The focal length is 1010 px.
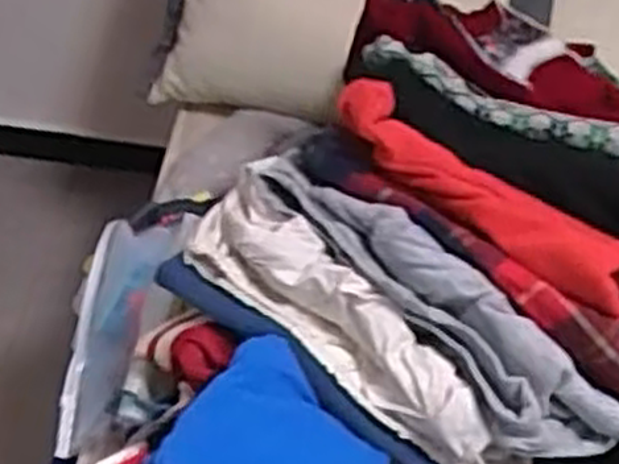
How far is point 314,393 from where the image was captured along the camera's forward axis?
34.89 inches

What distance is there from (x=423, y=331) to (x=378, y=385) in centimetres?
7.3

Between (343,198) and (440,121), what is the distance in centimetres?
14.0

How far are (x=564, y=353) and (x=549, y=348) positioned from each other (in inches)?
0.50

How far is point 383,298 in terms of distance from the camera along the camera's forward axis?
89.2 cm

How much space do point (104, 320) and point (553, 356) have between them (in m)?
0.508

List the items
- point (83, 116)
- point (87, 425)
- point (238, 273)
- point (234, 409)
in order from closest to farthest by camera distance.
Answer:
1. point (234, 409)
2. point (238, 273)
3. point (87, 425)
4. point (83, 116)

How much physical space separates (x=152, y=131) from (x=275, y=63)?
1.882ft

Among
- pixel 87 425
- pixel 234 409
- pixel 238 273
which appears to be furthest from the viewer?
pixel 87 425

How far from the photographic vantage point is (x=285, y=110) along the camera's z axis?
1.504 m

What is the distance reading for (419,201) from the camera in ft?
3.002

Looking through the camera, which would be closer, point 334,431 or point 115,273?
point 334,431

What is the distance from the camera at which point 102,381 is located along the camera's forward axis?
3.587ft

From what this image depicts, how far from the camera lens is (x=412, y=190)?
918mm

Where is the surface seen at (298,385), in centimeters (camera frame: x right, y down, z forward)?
(-0.9, 13.3, 88.0)

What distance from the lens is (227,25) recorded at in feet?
4.914

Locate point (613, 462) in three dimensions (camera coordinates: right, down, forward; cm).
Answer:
(31.7, 24.1, 105.6)

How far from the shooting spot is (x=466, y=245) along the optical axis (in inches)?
35.33

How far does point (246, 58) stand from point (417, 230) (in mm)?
684

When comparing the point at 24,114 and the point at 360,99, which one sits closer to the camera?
the point at 360,99

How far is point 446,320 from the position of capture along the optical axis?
2.900 ft

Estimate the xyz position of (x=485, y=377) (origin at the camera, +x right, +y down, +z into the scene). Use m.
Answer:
(0.148, 0.123, 0.851)

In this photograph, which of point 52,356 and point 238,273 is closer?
point 238,273
